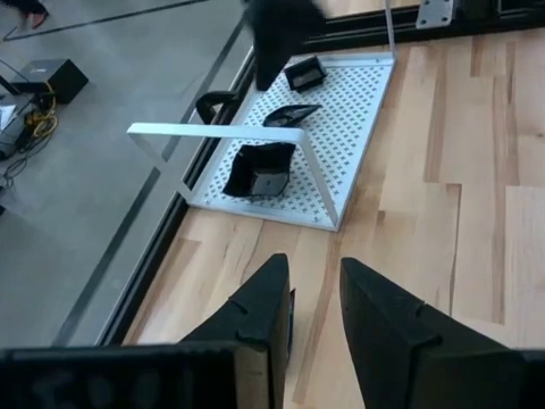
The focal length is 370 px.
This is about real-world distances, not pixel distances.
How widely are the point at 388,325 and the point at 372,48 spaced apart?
626 millimetres

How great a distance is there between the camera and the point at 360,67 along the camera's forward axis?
0.583 metres

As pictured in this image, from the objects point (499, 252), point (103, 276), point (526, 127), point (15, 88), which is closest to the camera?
point (499, 252)

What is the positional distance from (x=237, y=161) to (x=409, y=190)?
22.9cm

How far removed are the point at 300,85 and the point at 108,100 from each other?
101.44 inches

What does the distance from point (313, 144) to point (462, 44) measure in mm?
271

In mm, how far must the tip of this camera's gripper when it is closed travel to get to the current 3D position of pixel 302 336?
294

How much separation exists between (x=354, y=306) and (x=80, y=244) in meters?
2.135

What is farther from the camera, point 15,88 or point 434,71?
point 15,88

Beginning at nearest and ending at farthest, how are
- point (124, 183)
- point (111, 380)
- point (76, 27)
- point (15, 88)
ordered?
point (111, 380), point (124, 183), point (15, 88), point (76, 27)

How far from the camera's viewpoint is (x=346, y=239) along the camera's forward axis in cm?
42.4

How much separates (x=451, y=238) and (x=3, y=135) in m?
3.229

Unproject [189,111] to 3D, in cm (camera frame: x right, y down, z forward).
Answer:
(-51.5, -57.3, 229.9)

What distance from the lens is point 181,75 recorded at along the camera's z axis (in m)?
2.598

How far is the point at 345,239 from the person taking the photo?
42.4 centimetres

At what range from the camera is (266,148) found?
1.674 ft

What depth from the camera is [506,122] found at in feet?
1.429

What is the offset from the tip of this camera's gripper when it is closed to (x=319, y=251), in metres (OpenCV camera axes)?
(0.042, 0.035, 0.319)

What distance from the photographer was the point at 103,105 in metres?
2.749

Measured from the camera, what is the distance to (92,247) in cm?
190.5

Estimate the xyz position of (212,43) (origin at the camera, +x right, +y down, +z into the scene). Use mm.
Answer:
(-433, -1174, 2703)

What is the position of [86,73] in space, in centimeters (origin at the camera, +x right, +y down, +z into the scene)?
(-157.9, -111.7, 316.8)

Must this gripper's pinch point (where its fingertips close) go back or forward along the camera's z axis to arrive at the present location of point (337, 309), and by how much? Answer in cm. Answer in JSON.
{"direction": "forward", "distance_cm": 27.3}

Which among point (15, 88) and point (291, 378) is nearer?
point (291, 378)

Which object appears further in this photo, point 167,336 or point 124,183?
point 124,183

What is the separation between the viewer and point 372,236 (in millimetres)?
414

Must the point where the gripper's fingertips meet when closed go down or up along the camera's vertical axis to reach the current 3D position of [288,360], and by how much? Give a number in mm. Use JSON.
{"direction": "down", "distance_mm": 137}
